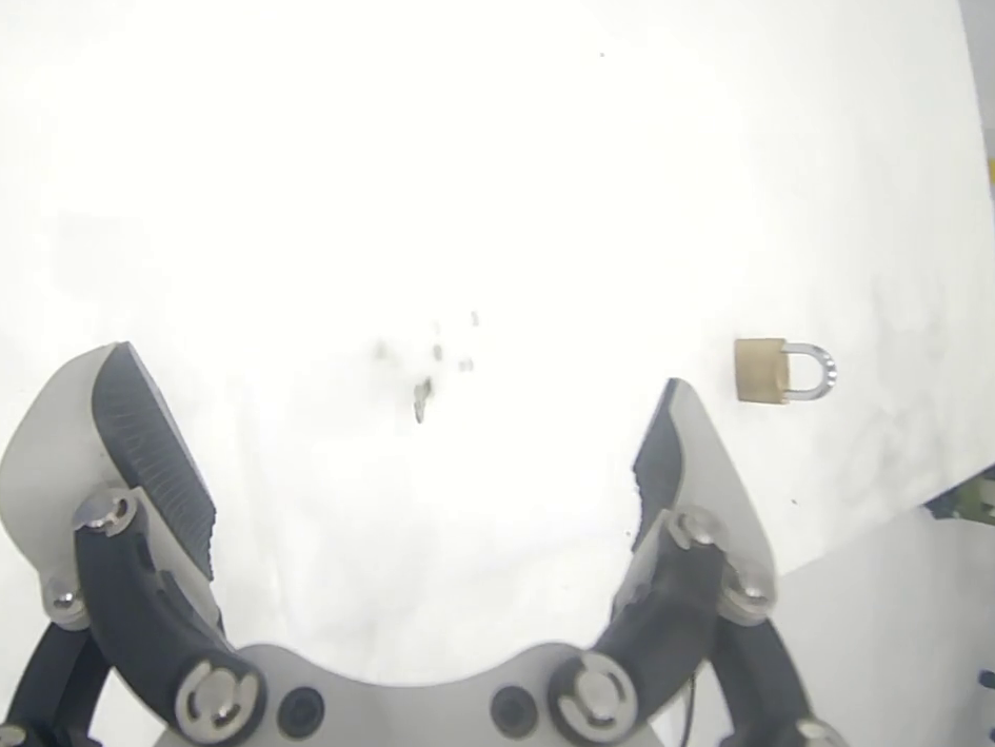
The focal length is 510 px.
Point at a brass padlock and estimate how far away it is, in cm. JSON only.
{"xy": [763, 357], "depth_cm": 33.5}
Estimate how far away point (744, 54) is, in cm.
36.0
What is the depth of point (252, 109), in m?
0.239
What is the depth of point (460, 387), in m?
0.278
